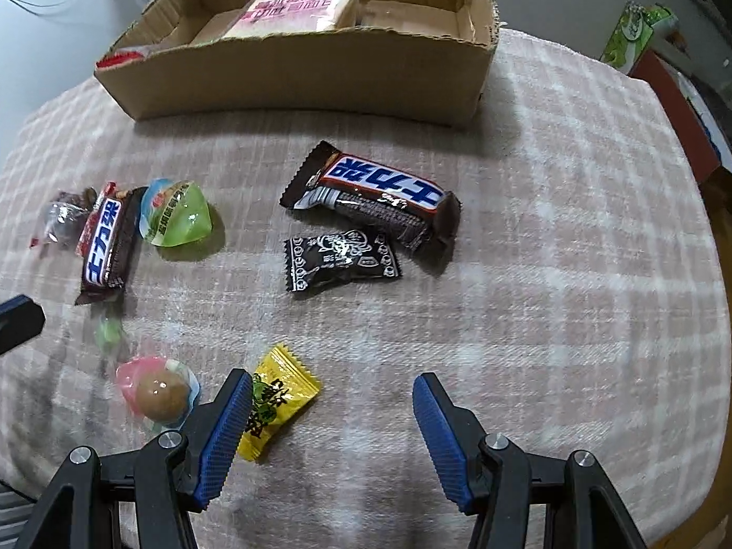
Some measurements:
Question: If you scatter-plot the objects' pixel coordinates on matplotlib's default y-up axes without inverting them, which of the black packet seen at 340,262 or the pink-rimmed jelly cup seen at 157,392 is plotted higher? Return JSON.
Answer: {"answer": "the pink-rimmed jelly cup"}

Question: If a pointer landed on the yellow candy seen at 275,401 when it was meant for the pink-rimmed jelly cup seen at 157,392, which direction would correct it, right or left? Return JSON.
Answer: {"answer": "left"}

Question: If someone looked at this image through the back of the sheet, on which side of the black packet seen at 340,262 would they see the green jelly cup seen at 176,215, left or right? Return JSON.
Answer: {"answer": "right"}

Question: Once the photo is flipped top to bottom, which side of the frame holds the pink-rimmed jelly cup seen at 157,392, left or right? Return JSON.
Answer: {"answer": "left"}

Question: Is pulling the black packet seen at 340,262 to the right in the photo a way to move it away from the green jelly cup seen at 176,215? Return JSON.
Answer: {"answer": "yes"}

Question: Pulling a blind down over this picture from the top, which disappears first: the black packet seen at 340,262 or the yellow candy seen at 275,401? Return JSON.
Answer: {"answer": "the black packet"}

